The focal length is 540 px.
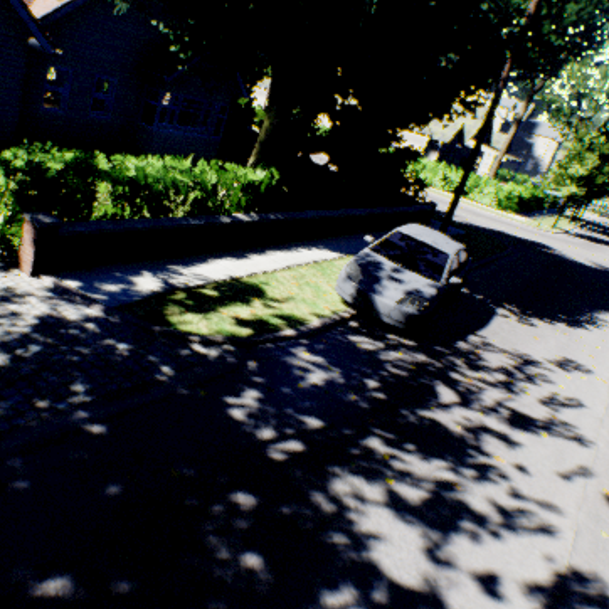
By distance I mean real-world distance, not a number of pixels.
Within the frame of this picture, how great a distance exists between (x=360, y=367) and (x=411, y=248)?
3.84 m

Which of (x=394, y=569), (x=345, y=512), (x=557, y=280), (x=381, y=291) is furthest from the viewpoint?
(x=557, y=280)

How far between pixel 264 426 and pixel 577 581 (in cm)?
354

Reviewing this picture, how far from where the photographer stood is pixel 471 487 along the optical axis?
713cm

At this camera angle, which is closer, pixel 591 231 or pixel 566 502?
pixel 566 502

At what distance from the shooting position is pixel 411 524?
6106 millimetres

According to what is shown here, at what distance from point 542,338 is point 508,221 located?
74.2 feet

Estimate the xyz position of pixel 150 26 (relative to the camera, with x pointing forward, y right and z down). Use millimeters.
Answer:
(19234, -5922, -10761)

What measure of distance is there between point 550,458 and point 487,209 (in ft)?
99.6

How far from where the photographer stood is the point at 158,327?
25.9ft

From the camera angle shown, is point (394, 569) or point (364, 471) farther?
point (364, 471)

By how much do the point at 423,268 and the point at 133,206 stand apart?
606cm

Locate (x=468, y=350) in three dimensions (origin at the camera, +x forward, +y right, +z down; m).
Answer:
(11.49, 3.21, 0.86)

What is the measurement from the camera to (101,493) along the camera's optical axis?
193 inches

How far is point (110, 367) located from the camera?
6664 millimetres

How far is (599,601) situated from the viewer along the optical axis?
6091mm

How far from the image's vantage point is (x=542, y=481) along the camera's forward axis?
25.6ft

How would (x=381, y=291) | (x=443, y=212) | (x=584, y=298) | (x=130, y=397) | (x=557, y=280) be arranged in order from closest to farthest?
(x=130, y=397)
(x=381, y=291)
(x=584, y=298)
(x=557, y=280)
(x=443, y=212)

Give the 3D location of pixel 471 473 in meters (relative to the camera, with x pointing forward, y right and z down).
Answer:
(7.41, 2.06, 2.09)

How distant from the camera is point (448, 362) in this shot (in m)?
10.6

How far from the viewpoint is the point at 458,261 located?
41.4 ft

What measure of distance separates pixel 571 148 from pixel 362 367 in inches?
1287
